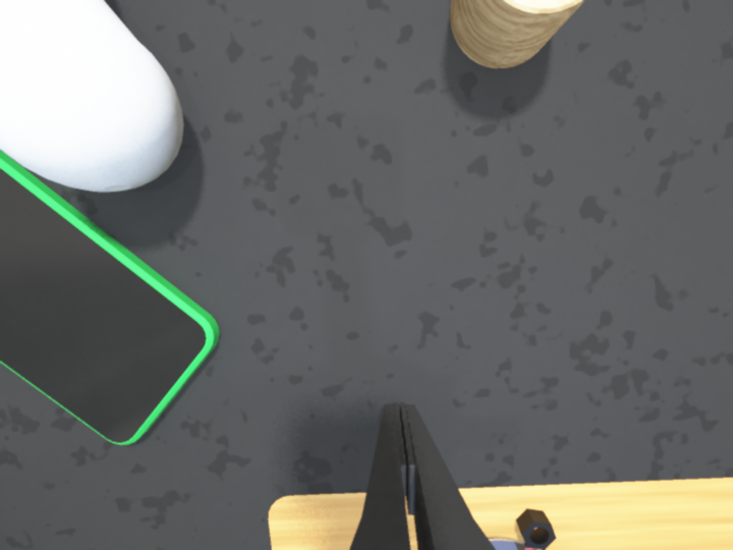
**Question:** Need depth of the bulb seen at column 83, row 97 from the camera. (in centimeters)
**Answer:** 8.0 cm

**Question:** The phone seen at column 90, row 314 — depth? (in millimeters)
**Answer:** 126 mm

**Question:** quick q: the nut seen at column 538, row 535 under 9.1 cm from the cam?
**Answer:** no

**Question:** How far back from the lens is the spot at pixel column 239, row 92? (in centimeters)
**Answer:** 12.1 cm

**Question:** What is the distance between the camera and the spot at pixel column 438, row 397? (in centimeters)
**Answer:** 13.6 cm

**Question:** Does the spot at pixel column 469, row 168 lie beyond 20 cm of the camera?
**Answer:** no

